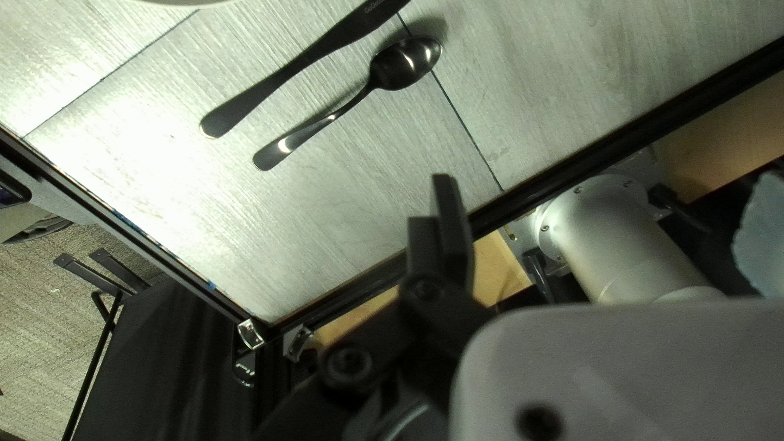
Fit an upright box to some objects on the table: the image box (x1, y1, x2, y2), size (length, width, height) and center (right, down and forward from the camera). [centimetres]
- silver spoon: [253, 37, 442, 170]; [19.0, 3.3, 2.1]; [-4.4, -9.8, 41.5] cm

